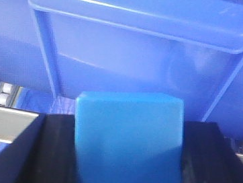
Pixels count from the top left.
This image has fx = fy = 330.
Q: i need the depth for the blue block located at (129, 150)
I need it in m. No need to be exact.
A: 0.10
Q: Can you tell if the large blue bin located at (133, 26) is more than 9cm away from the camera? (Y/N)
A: Y
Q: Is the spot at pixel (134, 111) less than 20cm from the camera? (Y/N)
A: Y
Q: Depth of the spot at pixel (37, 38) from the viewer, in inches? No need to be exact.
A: 9
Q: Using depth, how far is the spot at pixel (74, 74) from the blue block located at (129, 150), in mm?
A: 185
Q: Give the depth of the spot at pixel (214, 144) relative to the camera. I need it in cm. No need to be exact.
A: 10
